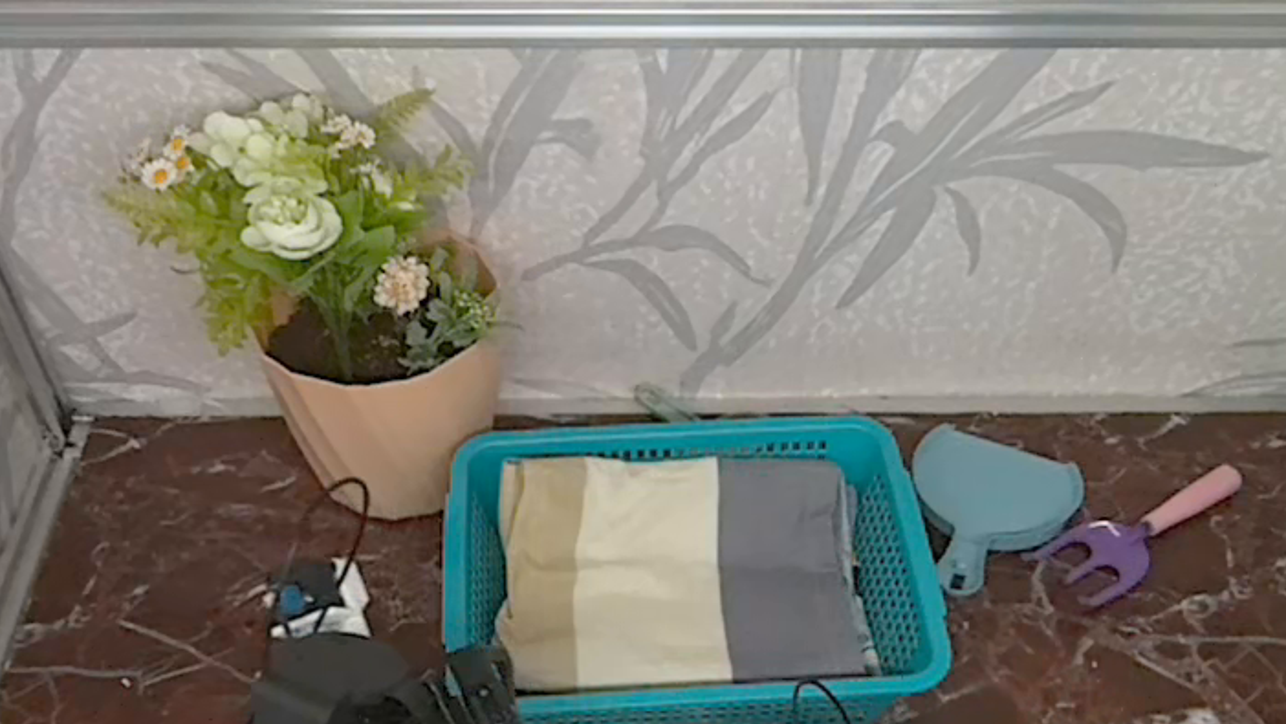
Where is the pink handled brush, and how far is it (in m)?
(1219, 482), 1.167 m
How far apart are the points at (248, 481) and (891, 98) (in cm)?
63.2
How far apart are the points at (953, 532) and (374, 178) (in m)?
0.543
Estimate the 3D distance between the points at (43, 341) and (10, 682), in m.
0.322
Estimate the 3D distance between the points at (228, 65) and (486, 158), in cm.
20.5
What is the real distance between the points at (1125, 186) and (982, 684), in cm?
42.7
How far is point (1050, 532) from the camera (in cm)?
114.4
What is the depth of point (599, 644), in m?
0.987
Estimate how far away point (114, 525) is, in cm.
115.6
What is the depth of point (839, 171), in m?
1.097
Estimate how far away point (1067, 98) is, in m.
1.046
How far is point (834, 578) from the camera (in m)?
1.040
